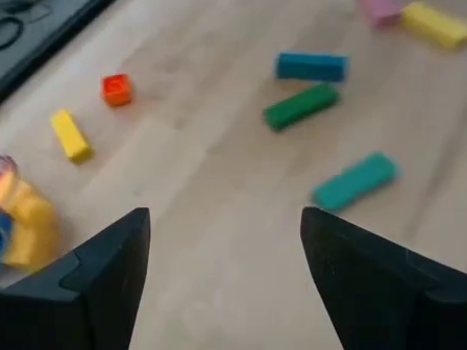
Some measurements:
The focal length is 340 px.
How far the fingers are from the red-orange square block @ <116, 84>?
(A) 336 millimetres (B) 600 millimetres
(A) 336 millimetres
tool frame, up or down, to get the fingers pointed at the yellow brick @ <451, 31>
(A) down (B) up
(B) up
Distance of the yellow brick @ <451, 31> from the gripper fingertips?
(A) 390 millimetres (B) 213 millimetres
(A) 390 millimetres
